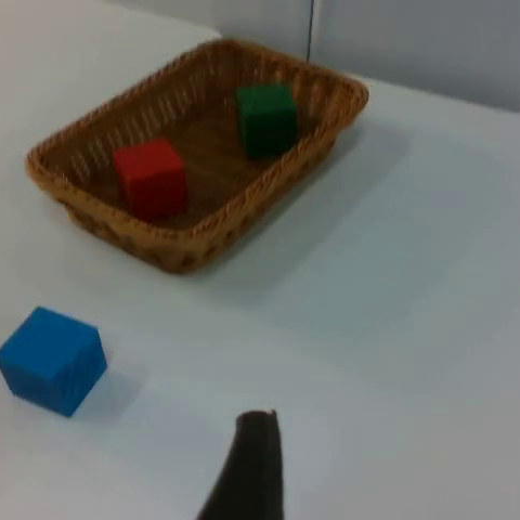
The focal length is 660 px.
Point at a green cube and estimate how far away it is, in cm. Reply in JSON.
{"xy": [268, 114], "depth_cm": 60.2}
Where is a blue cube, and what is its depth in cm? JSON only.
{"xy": [51, 362], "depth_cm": 43.0}
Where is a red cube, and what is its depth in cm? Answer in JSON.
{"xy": [150, 168], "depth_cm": 54.5}
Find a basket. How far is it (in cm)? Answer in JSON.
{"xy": [183, 103], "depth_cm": 67.7}
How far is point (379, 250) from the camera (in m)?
0.560
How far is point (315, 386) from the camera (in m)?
0.468
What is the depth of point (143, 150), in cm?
56.4
